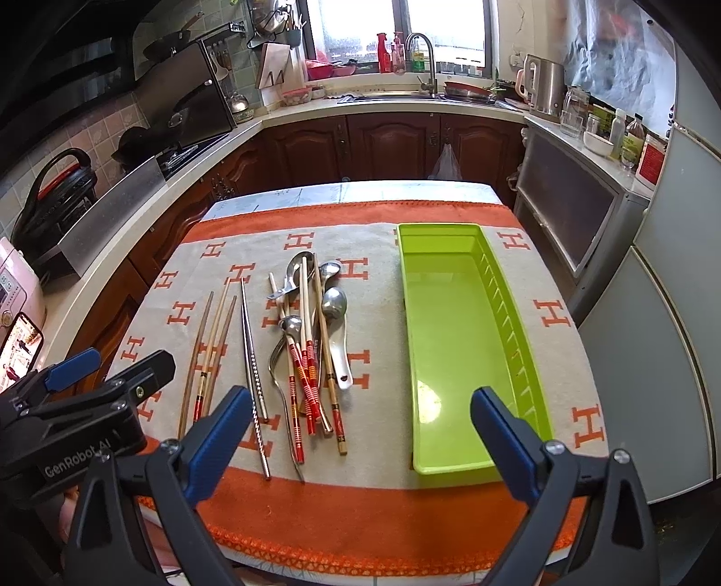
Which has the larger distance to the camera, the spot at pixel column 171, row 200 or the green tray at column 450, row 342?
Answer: the spot at pixel column 171, row 200
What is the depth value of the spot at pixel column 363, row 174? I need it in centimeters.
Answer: 106.6cm
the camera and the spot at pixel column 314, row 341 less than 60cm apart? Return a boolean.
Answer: true
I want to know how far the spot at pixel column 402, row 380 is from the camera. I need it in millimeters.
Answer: 266mm
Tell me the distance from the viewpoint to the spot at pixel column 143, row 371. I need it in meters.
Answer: 0.107m
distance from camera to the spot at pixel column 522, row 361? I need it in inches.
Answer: 9.1in
